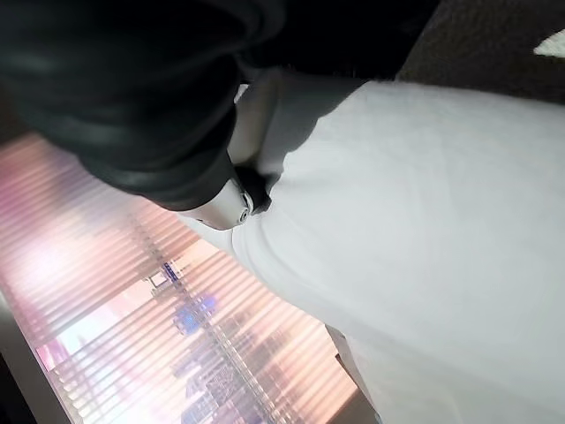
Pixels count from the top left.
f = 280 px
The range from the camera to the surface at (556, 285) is 69 mm.
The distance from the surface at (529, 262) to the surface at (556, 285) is 8 mm.
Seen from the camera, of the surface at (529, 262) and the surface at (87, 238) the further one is the surface at (87, 238).
